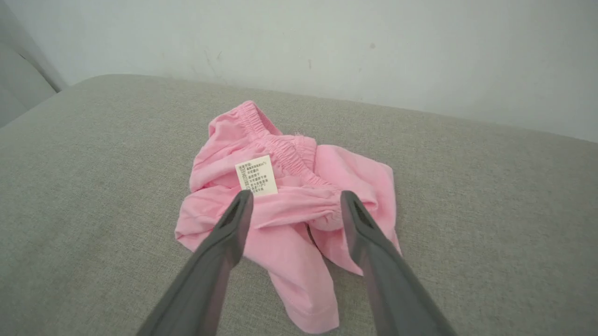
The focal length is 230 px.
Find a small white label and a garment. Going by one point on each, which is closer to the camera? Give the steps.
Small white label: pixel (254, 169), depth ~ 15.6 cm
Garment: pixel (318, 171), depth ~ 20.8 cm
Depths: 15.6 < 20.8
Answer: small white label
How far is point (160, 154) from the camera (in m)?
0.280
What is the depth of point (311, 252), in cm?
15.9
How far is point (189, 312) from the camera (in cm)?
5.8
